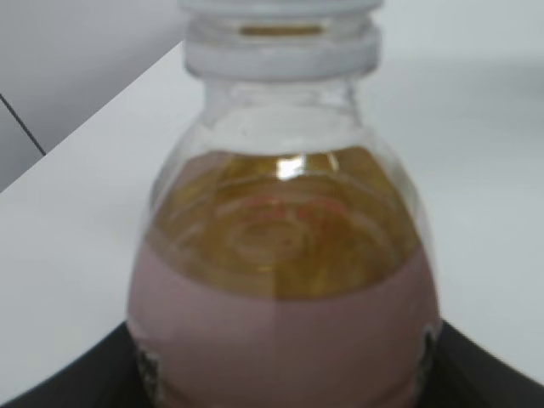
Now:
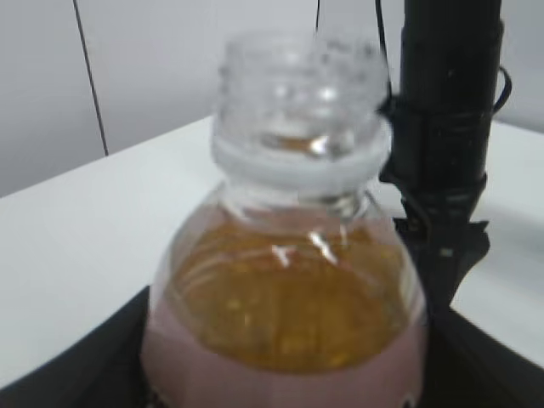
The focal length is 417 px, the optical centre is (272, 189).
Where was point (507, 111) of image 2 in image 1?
out of view
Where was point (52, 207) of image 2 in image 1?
[10, 236]
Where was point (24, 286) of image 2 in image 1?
[8, 318]
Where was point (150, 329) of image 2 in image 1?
on the gripper
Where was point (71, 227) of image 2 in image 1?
[34, 248]
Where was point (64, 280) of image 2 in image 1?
[43, 300]
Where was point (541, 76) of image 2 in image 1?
out of view
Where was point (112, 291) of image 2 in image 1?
[91, 294]
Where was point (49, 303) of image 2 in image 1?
[36, 326]
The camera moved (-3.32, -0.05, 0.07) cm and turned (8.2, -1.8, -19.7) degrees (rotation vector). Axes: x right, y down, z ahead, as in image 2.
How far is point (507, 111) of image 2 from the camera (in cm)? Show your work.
Same point in image 1: out of view, so can't triangulate
Estimated depth ≈ 63.3 cm
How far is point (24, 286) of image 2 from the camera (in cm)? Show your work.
Same point in image 1: (8, 318)
Lens distortion: small
With the camera's turn undone = (8, 318) rotated by (-8.2, 1.8, 19.7) degrees = (-23, 283)
Shift in x = -23 - 24 = -47 px
Pixels from centre = -23 - 272 = -295 px
Depth = (focal length × move right - pixels from centre × move ahead) / shift = (417 × (-3.32) - (-295) × 0.07) / (-47) = (-1384.44 - (-20.65)) / (-47) = -1363.79 / (-47) = 29.0 cm
